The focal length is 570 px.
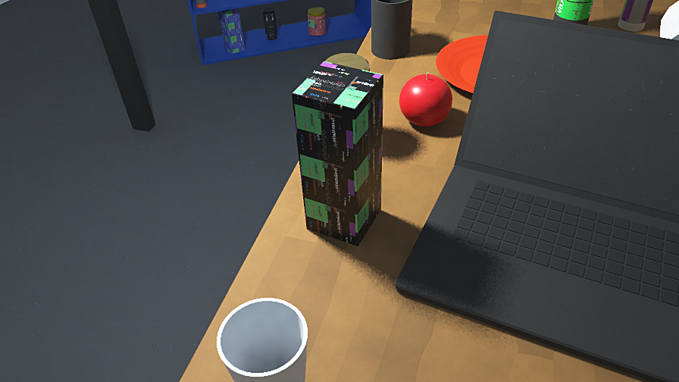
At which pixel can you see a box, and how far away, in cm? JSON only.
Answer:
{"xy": [340, 149], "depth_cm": 59.8}

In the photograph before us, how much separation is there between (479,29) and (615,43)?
416mm

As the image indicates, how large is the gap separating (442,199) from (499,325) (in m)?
0.189

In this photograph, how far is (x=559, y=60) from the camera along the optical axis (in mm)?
716

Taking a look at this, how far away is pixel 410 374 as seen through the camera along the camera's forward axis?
56.5 cm

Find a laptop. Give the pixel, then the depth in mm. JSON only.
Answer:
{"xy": [564, 196], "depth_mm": 724}

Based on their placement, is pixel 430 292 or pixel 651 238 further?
pixel 651 238

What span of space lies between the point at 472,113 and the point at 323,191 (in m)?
0.247

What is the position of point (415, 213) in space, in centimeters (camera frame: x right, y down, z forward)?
(9.8, 2.9, 72.9)

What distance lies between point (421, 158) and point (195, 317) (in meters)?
0.944

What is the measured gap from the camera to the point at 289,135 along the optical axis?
208.4cm

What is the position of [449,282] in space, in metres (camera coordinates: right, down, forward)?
(0.122, 0.101, 0.632)

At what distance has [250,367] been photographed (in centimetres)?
54.0

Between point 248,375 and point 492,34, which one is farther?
point 492,34

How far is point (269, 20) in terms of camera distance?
8.305 ft

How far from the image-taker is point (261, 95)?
2283 millimetres

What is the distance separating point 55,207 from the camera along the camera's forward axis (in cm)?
184.7

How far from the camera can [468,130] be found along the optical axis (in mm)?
766

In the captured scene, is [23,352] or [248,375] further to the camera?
[23,352]
